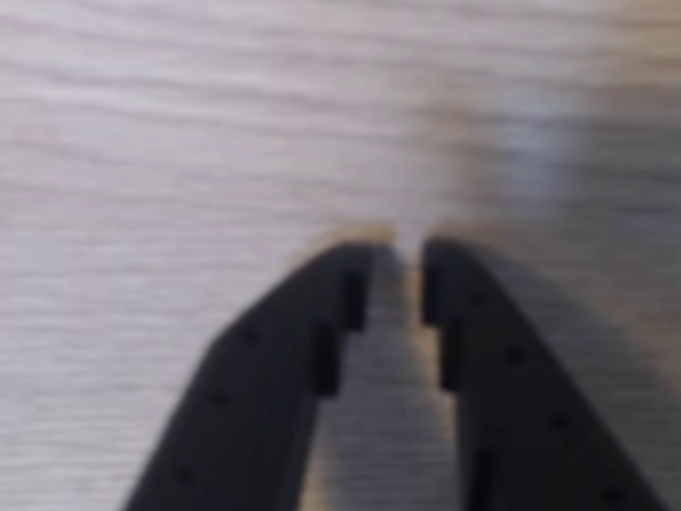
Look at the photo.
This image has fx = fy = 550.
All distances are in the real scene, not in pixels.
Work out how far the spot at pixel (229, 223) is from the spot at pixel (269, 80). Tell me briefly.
They're about 0.027 m apart.
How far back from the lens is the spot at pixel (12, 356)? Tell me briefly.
Roughly 0.107 m.
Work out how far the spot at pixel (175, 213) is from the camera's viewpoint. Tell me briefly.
It's 0.102 m away.
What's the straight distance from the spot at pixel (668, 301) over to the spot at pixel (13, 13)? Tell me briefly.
I get 0.131 m.
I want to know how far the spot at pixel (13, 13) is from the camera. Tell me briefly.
I'd say 0.093 m.
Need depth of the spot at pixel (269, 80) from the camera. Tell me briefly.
Roughly 0.097 m.
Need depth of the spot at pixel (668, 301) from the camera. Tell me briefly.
Around 0.110 m.
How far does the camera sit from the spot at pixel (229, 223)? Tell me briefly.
I'd estimate 0.103 m.
